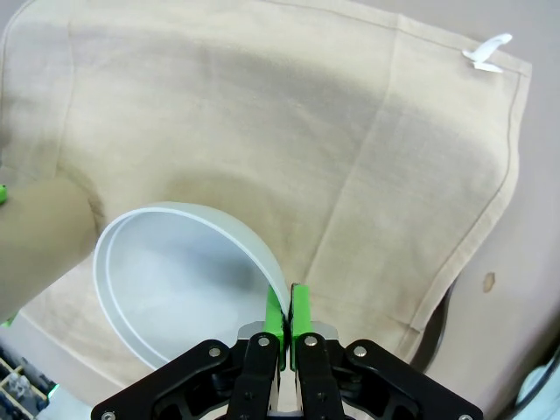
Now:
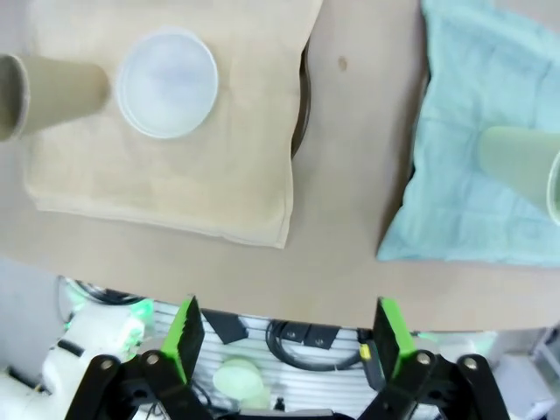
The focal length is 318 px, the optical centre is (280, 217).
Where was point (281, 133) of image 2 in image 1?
hidden
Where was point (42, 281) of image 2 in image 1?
hidden
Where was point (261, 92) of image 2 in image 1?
[353, 310]
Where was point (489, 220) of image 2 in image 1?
out of view
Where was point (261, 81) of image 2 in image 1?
[359, 295]
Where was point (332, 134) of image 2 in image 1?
[433, 369]
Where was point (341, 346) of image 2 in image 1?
out of view
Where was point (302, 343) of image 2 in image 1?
out of view
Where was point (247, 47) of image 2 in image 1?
[351, 229]
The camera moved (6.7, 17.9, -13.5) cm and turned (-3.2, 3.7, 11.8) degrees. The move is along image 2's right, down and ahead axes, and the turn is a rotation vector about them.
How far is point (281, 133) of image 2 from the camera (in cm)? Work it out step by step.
Match in image 1: hidden, so can't triangulate
Estimated depth: about 35.2 cm
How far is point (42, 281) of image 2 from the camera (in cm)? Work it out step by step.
Match in image 1: hidden, so can't triangulate
Estimated depth: about 160.8 cm
